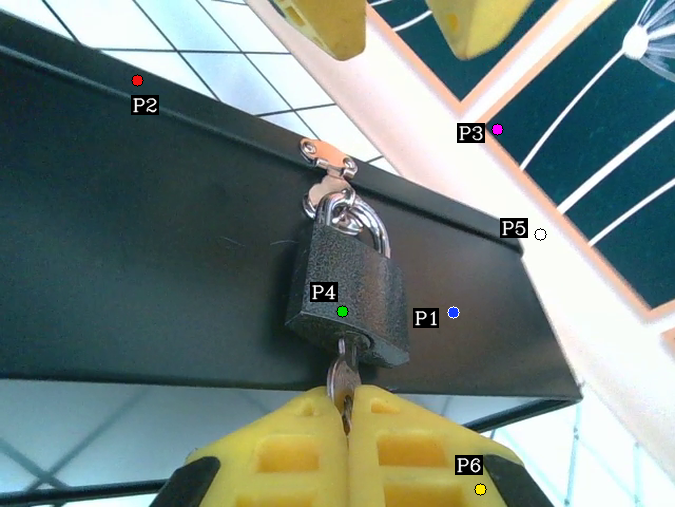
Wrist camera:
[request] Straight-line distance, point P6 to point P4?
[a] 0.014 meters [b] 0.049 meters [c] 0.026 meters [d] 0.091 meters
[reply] [b] 0.049 meters
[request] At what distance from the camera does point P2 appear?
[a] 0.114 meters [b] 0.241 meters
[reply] [a] 0.114 meters
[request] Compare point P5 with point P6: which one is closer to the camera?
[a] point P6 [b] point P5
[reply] [a] point P6
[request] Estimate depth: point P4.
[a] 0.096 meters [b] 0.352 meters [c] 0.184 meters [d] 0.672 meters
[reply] [a] 0.096 meters
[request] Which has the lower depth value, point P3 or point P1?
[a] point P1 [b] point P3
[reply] [a] point P1
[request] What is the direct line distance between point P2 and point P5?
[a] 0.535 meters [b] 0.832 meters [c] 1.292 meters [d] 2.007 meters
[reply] [a] 0.535 meters
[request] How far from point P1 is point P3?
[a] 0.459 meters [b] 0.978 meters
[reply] [a] 0.459 meters
